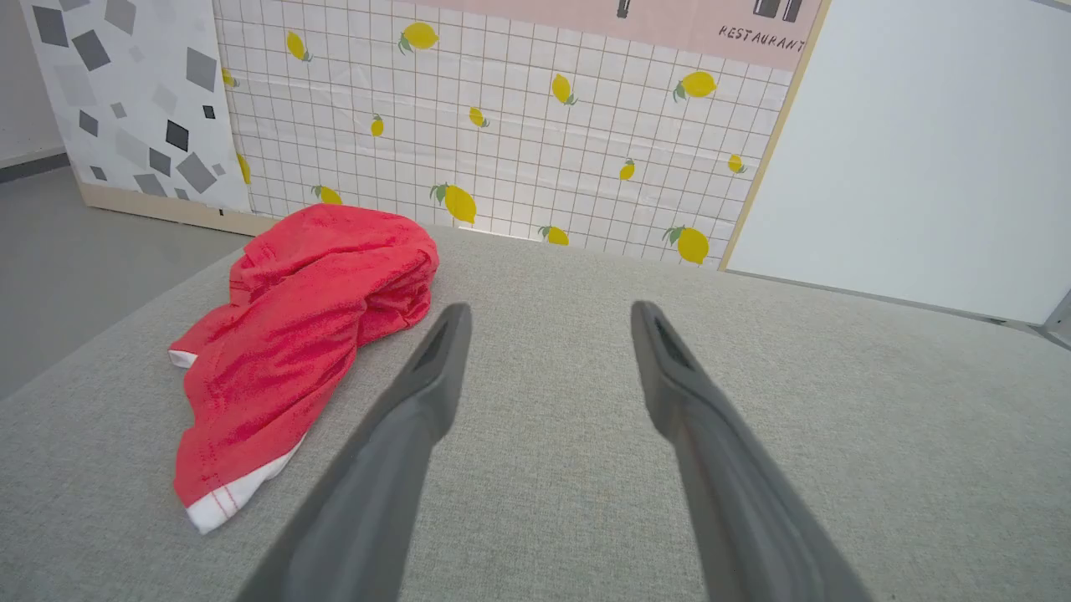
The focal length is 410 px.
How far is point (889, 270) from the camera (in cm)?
118.8
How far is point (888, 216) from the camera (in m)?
1.11
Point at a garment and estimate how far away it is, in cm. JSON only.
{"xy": [293, 325], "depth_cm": 25.8}
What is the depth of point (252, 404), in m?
0.24
